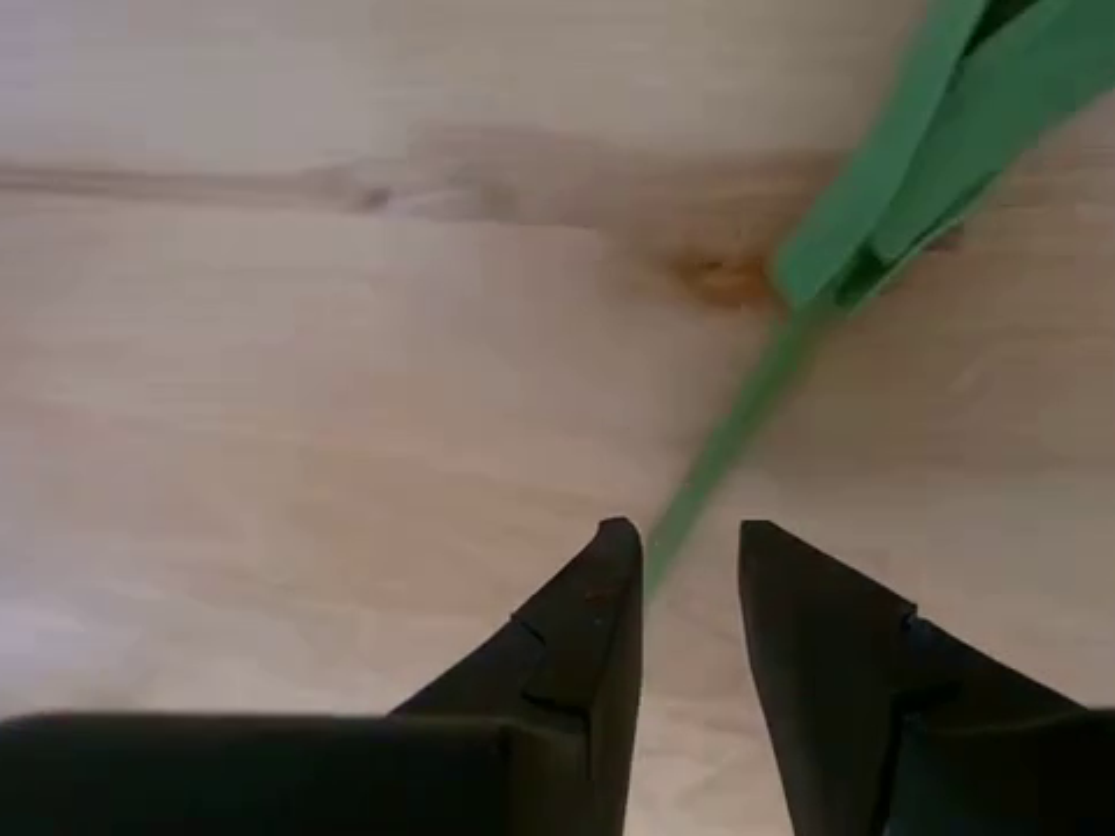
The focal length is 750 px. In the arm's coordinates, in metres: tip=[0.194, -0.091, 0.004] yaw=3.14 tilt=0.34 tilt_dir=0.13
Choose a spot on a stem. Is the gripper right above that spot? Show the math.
Stem: pixel (735, 419)
Where the gripper would land: (735, 495)
Error right in the image ≈ 0.000 m
Error up in the image ≈ 0.014 m
Image right, in the arm's axes = (cos(yaw), sin(yaw)) = (cos(3.14), sin(3.14)) = (-1.000, 0.002)
Image up, in the arm's axes = (-sin(yaw), cos(yaw)) = (-0.002, -1.000)
Move = error right · image right + error up · image up = 0.000 · (-1.000, 0.002) + 0.014 · (-0.002, -1.000) = (0.000, -0.014) m
New position = tip + move = (0.194, -0.091) + (0.000, -0.014) = (0.194, -0.105) m
Length of the move = √(0.000² + (-0.014)²) = 0.014 m
Lined up (within 0.02 m)? 0.014 < 0.02, so yes
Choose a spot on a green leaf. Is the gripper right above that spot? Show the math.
Green leaf: pixel (979, 105)
Where the gripper would land: (735, 495)
Error right in the image ≈ 0.029 m
Error up in the image ≈ 0.061 m
Image right, in the arm's axes = (cos(yaw), sin(yaw)) = (cos(3.14), sin(3.14)) = (-1.000, 0.002)
Image up, in the arm's axes = (-sin(yaw), cos(yaw)) = (-0.002, -1.000)
Move = error right · image right + error up · image up = 0.029 · (-1.000, 0.002) + 0.061 · (-0.002, -1.000) = (-0.029, -0.061) m
New position = tip + move = (0.194, -0.091) + (-0.029, -0.061) = (0.165, -0.152) m
Length of the move = √((-0.029)² + (-0.061)²) = 0.068 m
Lined up (within 0.02 m)? 0.068 ≥ 0.02, so no
